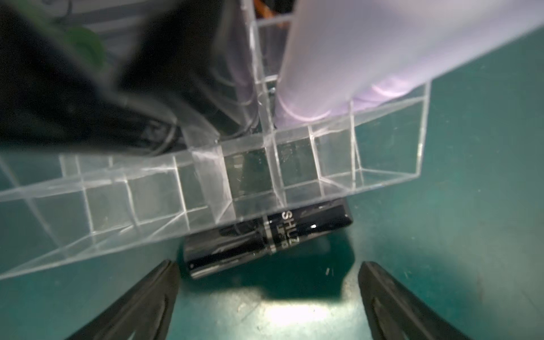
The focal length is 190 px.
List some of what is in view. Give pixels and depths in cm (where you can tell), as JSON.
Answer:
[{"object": "black lipstick", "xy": [265, 235], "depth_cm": 8.4}, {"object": "clear organizer", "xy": [117, 188]}]

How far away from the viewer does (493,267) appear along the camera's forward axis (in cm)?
10.7

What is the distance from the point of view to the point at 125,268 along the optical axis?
97 millimetres

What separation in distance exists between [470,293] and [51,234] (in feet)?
0.740

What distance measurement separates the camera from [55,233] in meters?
0.096

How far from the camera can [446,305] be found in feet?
0.348

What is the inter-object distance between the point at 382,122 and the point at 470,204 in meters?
0.066

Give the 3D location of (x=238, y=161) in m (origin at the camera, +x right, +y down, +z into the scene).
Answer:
(-0.015, -0.002, 0.097)

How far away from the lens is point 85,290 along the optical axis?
97 mm

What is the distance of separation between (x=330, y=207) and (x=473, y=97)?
0.101 meters

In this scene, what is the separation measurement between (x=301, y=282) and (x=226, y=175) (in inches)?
2.62

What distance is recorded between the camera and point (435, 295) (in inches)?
4.15

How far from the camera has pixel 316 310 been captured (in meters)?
0.102

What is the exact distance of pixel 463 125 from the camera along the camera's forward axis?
0.341 ft

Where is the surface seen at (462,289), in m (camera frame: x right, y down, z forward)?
(0.108, 0.065, 0.106)
